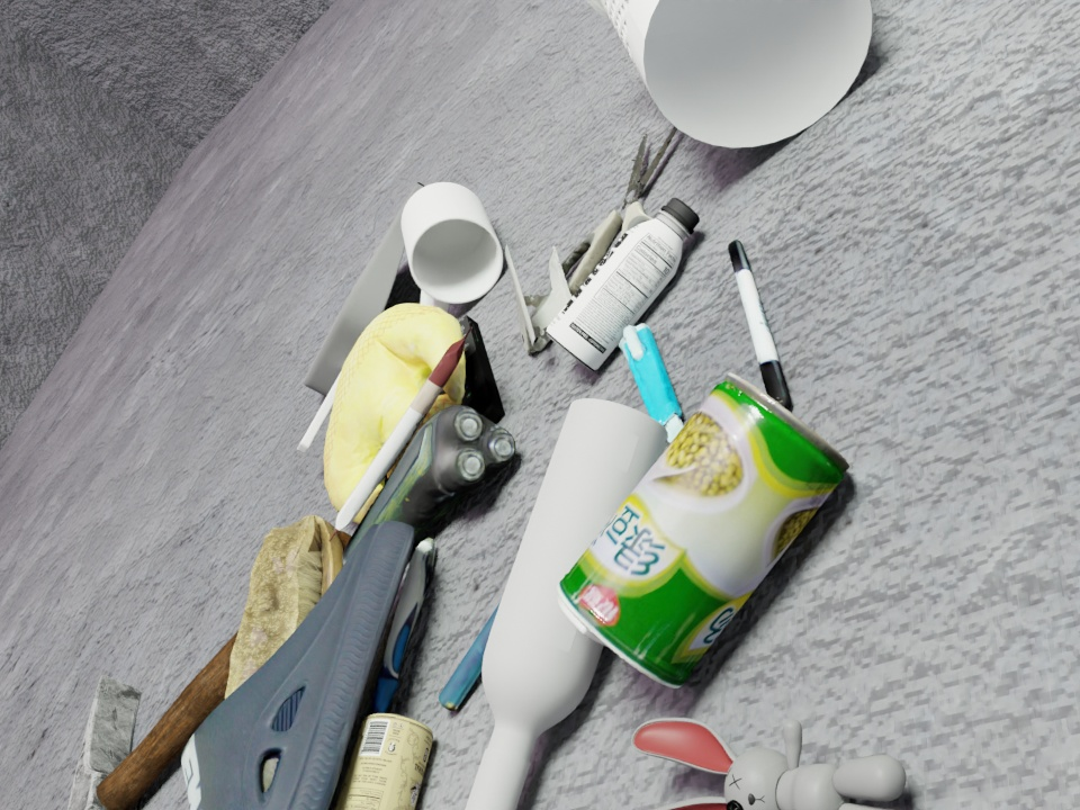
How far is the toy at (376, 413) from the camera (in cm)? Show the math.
Opposite edges: (322, 456), (462, 328)
Physical span ~ 13.9 cm
Span in the image = sqrt((462 - 322)**2 + (456 - 328)**2) = 190 px
Focal length ~ 1030 px
Distance = focal length * physical span / span in the image = 1030 * 13.9 / 190 = 75.4 cm
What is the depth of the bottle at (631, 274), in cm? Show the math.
Opposite edges: (688, 205), (568, 352)
Physical span ~ 11.7 cm
Span in the image = sqrt((688 - 568)**2 + (352 - 205)**2) = 190 px
Distance = focal length * physical span / span in the image = 1030 * 11.7 / 190 = 63.4 cm
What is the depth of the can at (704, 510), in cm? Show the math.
Opposite edges: (793, 415), (610, 651)
Physical span ~ 12.6 cm
Span in the image = sqrt((793 - 610)**2 + (651 - 415)**2) = 299 px
Distance = focal length * physical span / span in the image = 1030 * 12.6 / 299 = 43.4 cm
